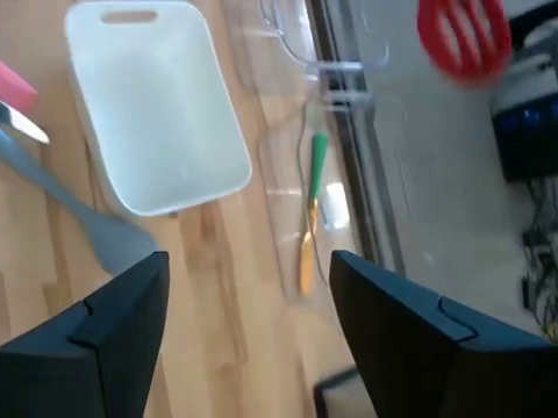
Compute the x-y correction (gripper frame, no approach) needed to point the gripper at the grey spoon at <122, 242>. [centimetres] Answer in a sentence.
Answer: To center the grey spoon at <122, 242> on the tool axis, the gripper moves 11.4 cm left and 11.6 cm down.
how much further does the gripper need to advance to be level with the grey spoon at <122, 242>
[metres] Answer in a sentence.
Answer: Along the gripper's pointing direction, the grey spoon at <122, 242> lies ahead of the fingertips by 0.256 m.
